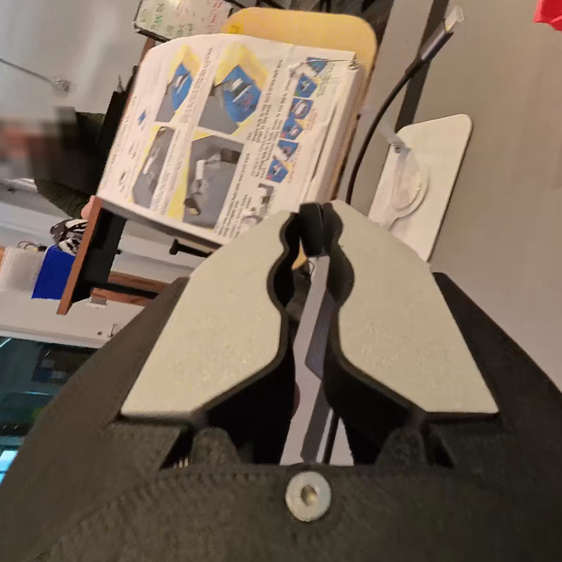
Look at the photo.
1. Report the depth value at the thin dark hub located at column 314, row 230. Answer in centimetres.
about 12.9 centimetres
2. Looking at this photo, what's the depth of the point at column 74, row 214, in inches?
about 82.8 inches
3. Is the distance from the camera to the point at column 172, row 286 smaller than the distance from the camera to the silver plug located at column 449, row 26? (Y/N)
Y
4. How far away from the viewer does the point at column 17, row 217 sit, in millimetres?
about 3505 millimetres
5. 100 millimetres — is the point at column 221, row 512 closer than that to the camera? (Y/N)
Y
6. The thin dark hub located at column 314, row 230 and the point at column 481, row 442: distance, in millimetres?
about 85 millimetres
